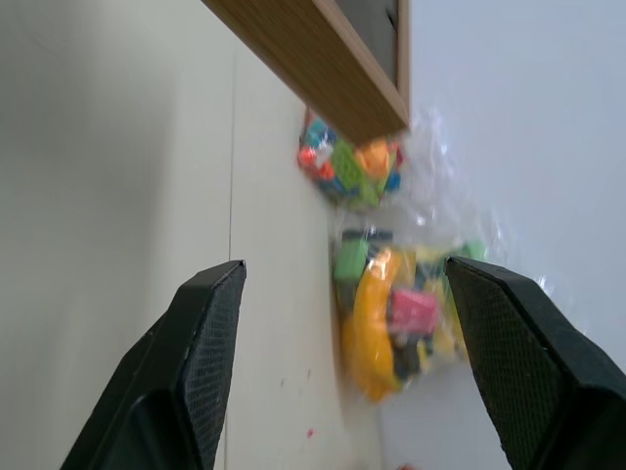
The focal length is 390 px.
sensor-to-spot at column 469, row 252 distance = 0.51 m
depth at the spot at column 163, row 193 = 0.25 m
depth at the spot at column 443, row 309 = 0.47 m
